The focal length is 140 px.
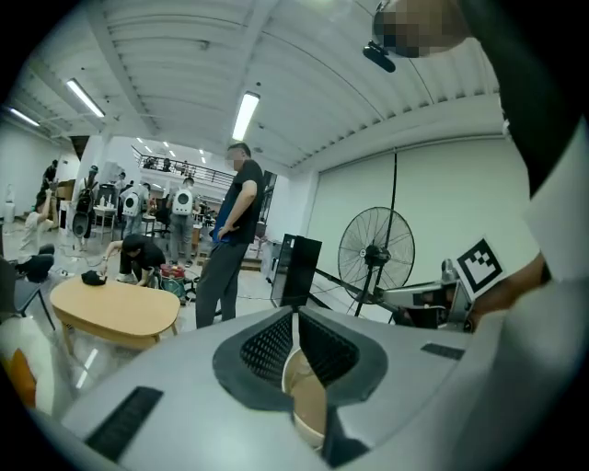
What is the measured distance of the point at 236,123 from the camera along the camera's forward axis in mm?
1761

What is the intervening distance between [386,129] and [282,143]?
212.7cm

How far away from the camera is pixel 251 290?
2.302 meters

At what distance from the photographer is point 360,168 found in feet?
7.255

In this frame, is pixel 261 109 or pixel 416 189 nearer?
pixel 416 189

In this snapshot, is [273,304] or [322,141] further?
[322,141]

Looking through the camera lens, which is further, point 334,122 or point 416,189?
point 334,122

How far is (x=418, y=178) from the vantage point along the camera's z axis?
1.352 metres

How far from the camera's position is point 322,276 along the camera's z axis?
263.8 centimetres

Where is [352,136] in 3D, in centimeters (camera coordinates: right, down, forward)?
(104.2, -176.9, 201.3)

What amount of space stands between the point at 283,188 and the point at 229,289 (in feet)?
12.879

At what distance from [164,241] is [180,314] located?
8.282 feet

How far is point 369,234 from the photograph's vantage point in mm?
1119

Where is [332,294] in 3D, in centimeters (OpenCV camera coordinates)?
(61.4, 90.9, 204.1)

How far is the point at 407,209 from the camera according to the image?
1.474 metres

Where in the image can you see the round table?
[116, 309]

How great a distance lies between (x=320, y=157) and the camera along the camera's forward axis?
111.42 inches

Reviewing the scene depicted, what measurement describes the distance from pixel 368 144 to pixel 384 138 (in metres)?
0.279
